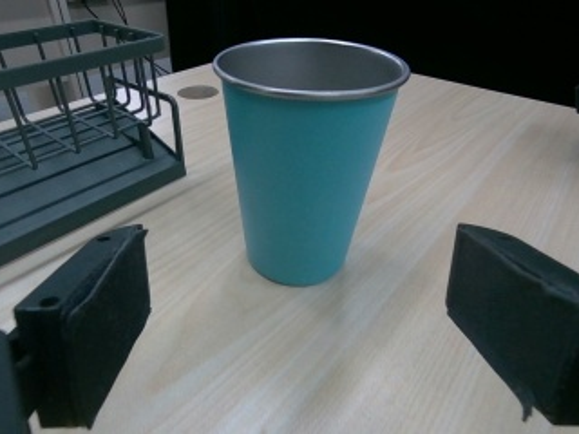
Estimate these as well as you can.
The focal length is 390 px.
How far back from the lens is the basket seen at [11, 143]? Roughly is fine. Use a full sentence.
Relative to the camera, the basket seen at [11, 143] sits at a depth of 26 cm.
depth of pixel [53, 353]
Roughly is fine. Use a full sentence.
The range from the camera to pixel [53, 353] is 6 cm.
